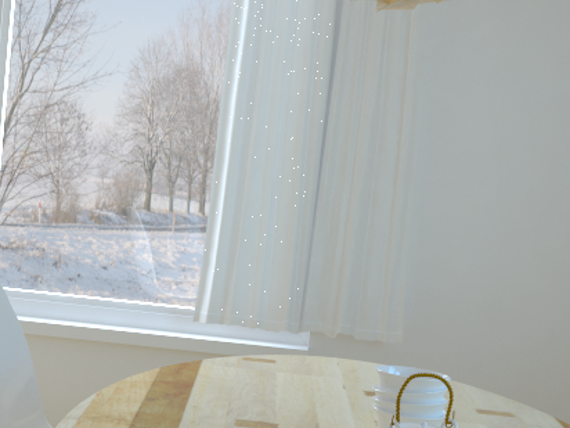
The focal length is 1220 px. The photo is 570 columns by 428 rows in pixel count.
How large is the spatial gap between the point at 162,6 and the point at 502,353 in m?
1.86

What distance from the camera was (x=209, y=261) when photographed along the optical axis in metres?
4.61

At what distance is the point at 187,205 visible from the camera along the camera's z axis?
187 inches

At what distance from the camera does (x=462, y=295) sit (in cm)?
467

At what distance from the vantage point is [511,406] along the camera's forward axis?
302cm

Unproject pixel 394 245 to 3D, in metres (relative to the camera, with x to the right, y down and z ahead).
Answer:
(0.41, 0.12, 4.57)

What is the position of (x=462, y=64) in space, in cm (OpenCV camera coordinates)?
(67, -56, 462)

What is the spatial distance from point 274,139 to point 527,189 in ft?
3.23

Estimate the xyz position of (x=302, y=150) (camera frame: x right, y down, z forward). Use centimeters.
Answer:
(6, -23, 452)

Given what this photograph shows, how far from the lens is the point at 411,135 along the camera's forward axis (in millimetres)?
4564

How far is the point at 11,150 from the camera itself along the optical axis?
473cm

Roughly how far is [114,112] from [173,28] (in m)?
0.39

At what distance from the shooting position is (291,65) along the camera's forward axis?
14.9ft

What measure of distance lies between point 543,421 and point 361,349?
1831 mm

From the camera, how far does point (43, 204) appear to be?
4.74 meters

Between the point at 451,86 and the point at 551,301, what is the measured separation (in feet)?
2.96

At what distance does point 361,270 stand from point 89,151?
45.0 inches

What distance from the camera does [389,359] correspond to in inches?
184
